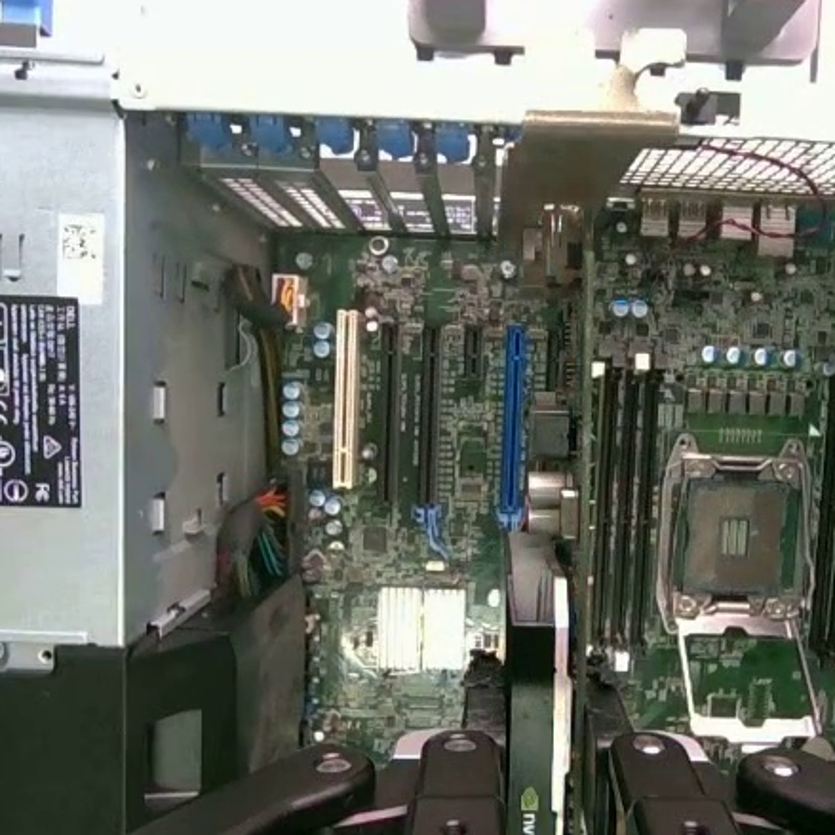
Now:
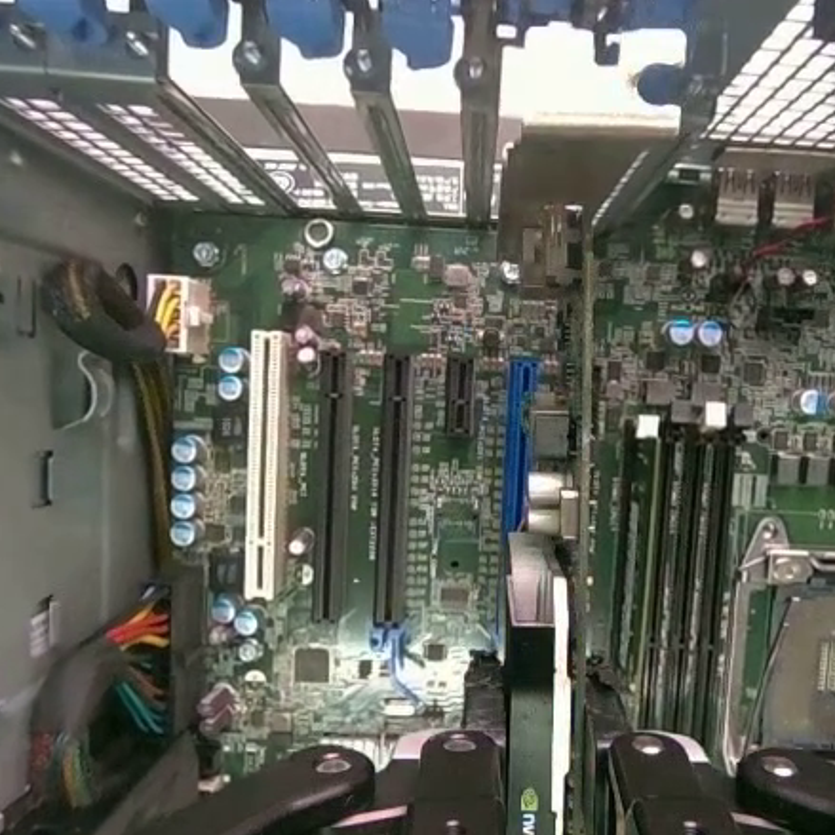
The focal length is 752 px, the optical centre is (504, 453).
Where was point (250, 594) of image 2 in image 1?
[336, 485]
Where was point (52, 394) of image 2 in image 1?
[225, 348]
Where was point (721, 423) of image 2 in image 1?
[646, 367]
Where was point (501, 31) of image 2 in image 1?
[495, 141]
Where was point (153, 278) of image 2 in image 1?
[276, 277]
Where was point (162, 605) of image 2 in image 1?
[281, 489]
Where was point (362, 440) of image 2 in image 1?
[408, 383]
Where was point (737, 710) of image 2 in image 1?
[665, 567]
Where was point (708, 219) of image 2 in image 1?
[637, 232]
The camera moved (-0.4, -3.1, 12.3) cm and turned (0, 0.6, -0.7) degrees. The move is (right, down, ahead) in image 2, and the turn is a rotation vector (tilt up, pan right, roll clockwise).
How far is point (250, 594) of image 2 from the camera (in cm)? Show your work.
In image 1: (336, 485)
Lens distortion: small
With the camera's turn undone = (336, 485) rotated by (0, -0.6, 0.7) degrees = (327, 483)
Shift in y = 483 − 594 = -111 px
Pixels from centre = 483 − 453 = 30 px
Depth = (focal length × move down − pixels from centre × move ahead) ÷ shift = (752 × (-3.1) − 30 × 12.3) ÷ (-111) = (-2331.2 − 369) ÷ (-111) = -2700.2 ÷ (-111) = 24.3 cm
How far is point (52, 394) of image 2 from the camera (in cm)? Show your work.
In image 1: (225, 348)
Lens distortion: small
With the camera's turn undone = (225, 348) rotated by (0, -0.6, 0.7) degrees = (217, 344)
Shift in x = 217 − 52 = 165 px
Pixels from centre = 217 − 504 = -287 px
Depth = (focal length × move right − pixels from centre × move ahead) ÷ shift = (752 × (-0.4) − (-287) × 12.3) ÷ 165 = (-300.8 − (-3530.1)) ÷ 165 = 3229.3 ÷ 165 = 19.6 cm
